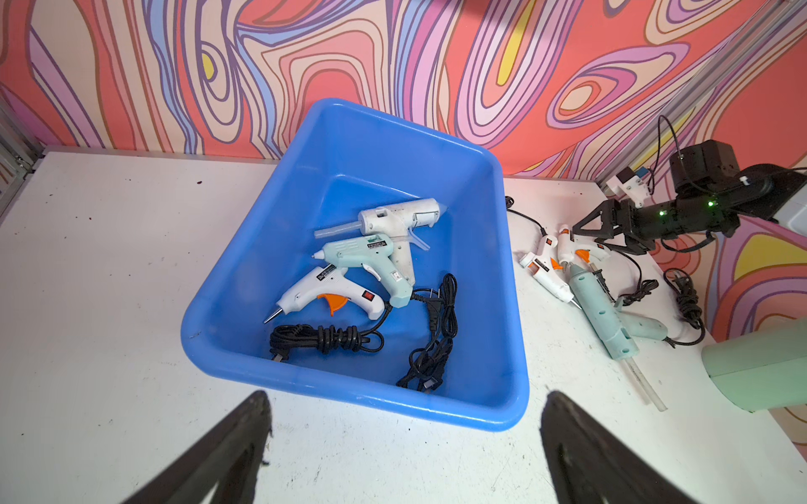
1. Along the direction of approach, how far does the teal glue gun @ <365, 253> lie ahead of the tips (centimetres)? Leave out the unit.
28.4
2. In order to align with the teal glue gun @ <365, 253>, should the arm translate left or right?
left
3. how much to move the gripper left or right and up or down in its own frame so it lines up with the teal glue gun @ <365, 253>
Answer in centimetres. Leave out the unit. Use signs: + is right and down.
(-5.5, 9.5)
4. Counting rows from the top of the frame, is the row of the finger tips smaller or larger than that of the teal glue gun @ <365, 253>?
larger
